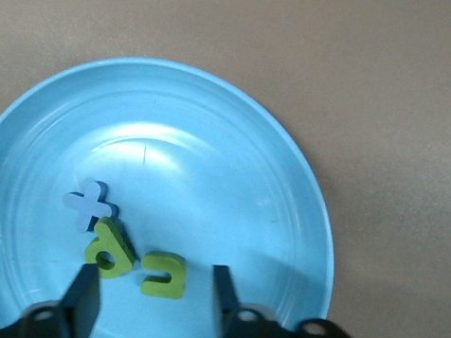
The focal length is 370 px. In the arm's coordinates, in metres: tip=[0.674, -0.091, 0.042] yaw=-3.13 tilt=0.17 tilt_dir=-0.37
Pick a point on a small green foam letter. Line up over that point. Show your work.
Small green foam letter: at (169, 286)
Where the gripper would land: (168, 272)
Gap right in the image ≈ 0.000 m
Gap up in the image ≈ -0.008 m
Image right, in the arm's axes = (cos(yaw), sin(yaw)) = (cos(-3.13), sin(-3.13)) = (-1.000, -0.012)
Image up, in the arm's axes = (-sin(yaw), cos(yaw)) = (0.012, -1.000)
Move = gap right · image right + gap up · image up = 0.000 · (-1.000, -0.012) + (-0.008) · (0.012, -1.000) = (0.000, 0.008) m
Target = tip + move = (0.674, -0.091) + (0.000, 0.008) = (0.674, -0.083) m
Distance to move = √(0.000² + 0.008²) = 0.008 m
Lined up to begin with (within 0.02 m)? 0.008 < 0.02, so yes
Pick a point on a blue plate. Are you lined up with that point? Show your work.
Blue plate: at (210, 183)
Where the gripper would land: (168, 272)
Gap right in the image ≈ 0.023 m
Gap up in the image ≈ 0.048 m
Image right, in the arm's axes = (cos(yaw), sin(yaw)) = (cos(-3.13), sin(-3.13)) = (-1.000, -0.012)
Image up, in the arm's axes = (-sin(yaw), cos(yaw)) = (0.012, -1.000)
Move = gap right · image right + gap up · image up = 0.023 · (-1.000, -0.012) + 0.048 · (0.012, -1.000) = (-0.022, -0.048) m
Target = tip + move = (0.674, -0.091) + (-0.022, -0.048) = (0.652, -0.139) m
Distance to move = √((-0.022)² + (-0.048)²) = 0.053 m
Lined up (within 0.02 m)? 0.053 ≥ 0.02, so no
